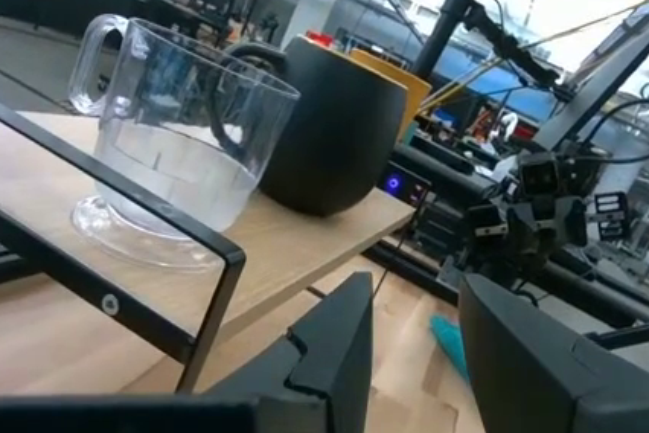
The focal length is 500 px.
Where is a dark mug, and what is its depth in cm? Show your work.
Position in the image: (335, 142)
Edges: (268, 195), (330, 51)
Size in the image = sqrt((330 - 268)^2 + (195 - 51)^2) = 157 px
Real size: about 10.6 cm
Depth = focal length * real size / size in the image = 500 * 10.6 / 157 = 33.8 cm
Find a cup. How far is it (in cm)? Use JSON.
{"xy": [194, 110], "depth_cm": 19.5}
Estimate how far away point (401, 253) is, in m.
0.820
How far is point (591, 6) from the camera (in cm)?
412.8
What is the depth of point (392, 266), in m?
0.775
